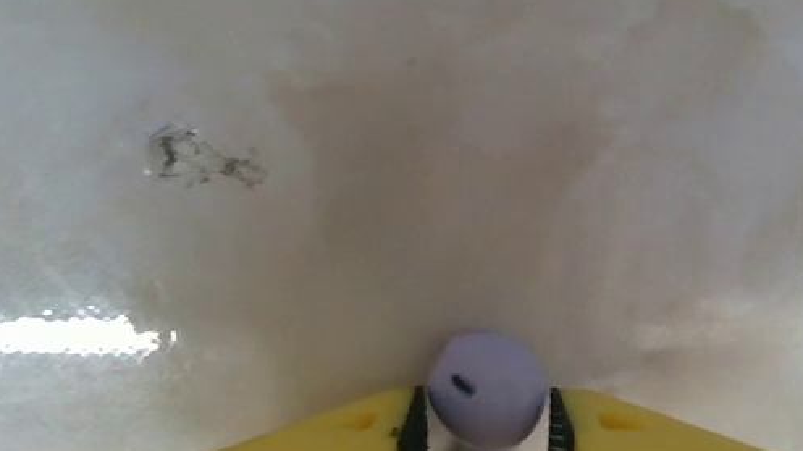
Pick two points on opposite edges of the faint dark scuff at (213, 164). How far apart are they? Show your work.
Physical size ~ 1.4 cm
Opposite edges: (149, 144), (264, 180)
Size in pixels = sqrt((264 - 149)**2 + (180 - 144)**2) = 121 px
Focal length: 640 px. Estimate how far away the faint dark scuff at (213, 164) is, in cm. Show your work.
Depth = focal length * physical size / size in pixels = 640 * 1.4 / 121 = 7.4 cm
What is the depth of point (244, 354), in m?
0.086
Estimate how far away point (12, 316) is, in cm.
7.7
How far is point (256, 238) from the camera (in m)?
0.082
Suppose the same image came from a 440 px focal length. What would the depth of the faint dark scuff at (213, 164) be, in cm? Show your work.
Depth = focal length * physical size / size in pixels = 440 * 1.4 / 121 = 5.1 cm
